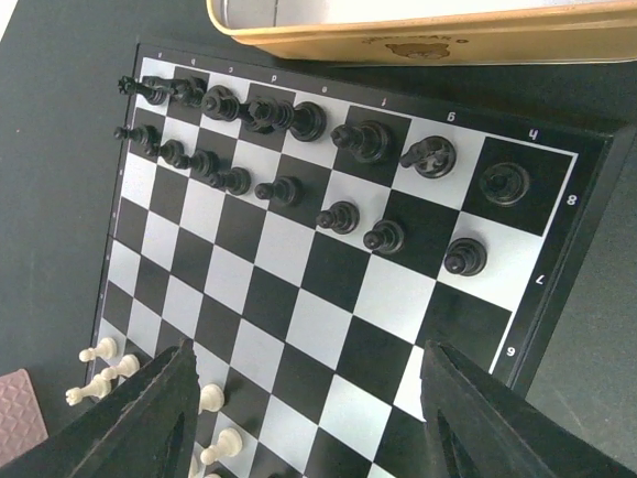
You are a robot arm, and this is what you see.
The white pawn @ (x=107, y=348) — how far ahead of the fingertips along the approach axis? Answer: I'd say 16.4 cm.
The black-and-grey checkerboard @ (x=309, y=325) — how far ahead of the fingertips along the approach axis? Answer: I'd say 10.3 cm.
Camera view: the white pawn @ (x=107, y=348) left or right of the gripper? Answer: From what I can see, left.
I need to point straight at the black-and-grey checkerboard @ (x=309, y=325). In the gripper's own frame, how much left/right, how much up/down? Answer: It's 0.2 cm to the right and 7.5 cm down.
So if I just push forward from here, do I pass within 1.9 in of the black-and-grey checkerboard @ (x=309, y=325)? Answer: No
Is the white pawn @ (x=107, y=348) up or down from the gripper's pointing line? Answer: For pointing at the white pawn @ (x=107, y=348), the required vertical shift in the gripper's frame is down.
